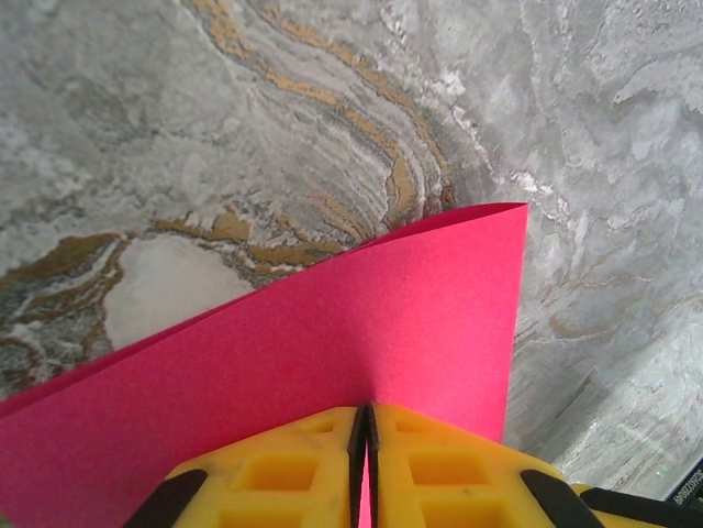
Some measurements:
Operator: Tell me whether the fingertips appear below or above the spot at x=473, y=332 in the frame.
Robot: Below.
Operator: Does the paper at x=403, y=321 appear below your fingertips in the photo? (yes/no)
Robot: No.
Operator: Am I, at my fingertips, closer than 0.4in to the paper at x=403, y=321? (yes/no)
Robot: No.
